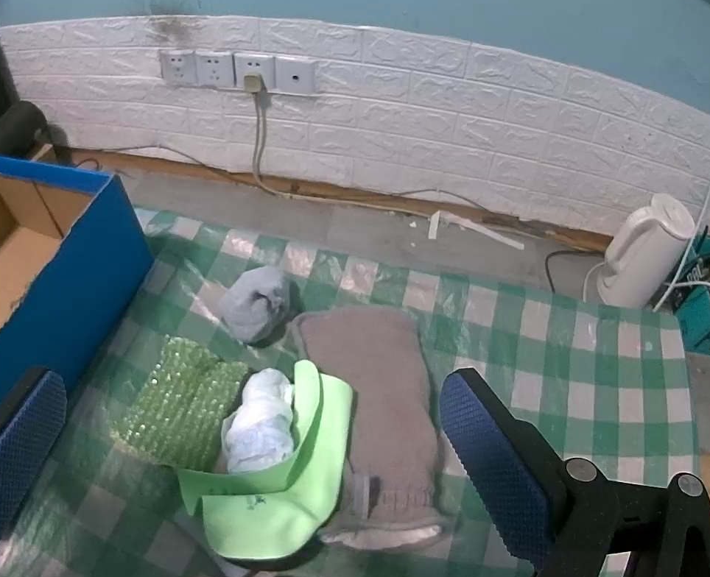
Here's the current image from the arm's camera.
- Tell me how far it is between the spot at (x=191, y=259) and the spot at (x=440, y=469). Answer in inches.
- 11.5 in
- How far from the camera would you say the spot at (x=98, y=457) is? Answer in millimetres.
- 290 mm
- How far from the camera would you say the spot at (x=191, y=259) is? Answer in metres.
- 0.409 m
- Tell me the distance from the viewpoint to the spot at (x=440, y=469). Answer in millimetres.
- 345 mm
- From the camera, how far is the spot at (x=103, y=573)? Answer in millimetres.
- 240 mm
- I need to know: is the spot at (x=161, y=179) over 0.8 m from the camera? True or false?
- true
